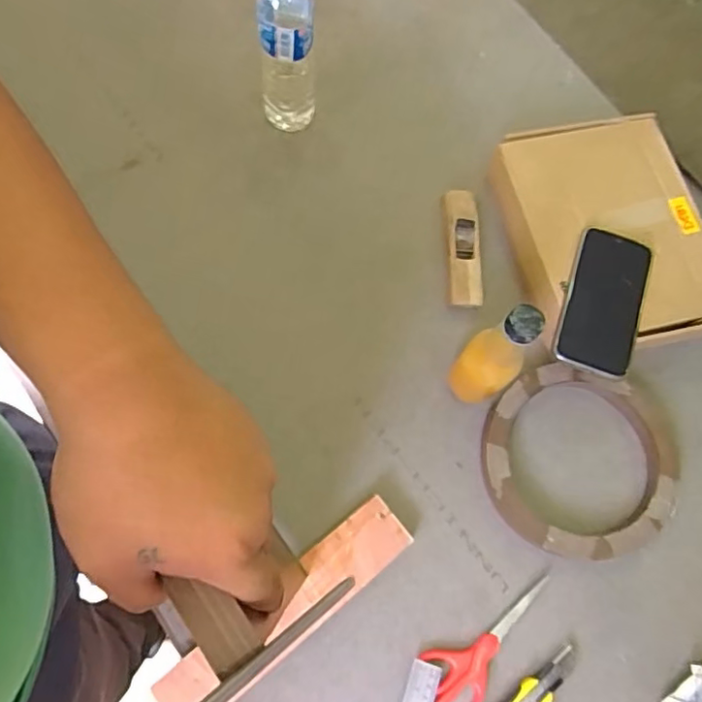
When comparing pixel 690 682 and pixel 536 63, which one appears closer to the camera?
pixel 690 682

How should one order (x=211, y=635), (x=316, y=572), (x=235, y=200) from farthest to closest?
(x=235, y=200)
(x=316, y=572)
(x=211, y=635)

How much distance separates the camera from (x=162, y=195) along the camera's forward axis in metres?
0.69

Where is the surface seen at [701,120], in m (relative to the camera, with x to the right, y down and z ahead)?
(0.471, -0.310, 0.790)

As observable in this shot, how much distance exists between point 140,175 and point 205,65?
0.18 m

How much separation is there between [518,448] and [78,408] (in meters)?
0.51

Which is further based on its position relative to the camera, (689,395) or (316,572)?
(689,395)

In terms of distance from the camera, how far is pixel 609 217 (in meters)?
0.66

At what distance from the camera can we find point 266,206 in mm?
691

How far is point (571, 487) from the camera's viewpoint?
635 millimetres

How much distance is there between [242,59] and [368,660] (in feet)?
2.28

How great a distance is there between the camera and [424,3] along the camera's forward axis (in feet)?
2.63

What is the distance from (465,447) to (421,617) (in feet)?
0.57

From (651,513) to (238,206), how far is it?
562 millimetres

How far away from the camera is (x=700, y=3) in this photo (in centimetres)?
83.7

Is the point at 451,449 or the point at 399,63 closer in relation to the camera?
the point at 451,449

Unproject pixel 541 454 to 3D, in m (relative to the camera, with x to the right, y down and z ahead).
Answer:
(0.207, 0.112, 0.639)

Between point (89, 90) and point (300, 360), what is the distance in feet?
1.45

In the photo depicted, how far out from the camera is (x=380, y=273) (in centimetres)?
67.8

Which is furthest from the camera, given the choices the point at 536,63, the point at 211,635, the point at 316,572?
the point at 536,63

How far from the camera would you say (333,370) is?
635mm

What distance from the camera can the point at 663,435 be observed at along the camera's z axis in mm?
634

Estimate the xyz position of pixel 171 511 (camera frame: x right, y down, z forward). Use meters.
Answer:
(-0.069, 0.061, 0.224)
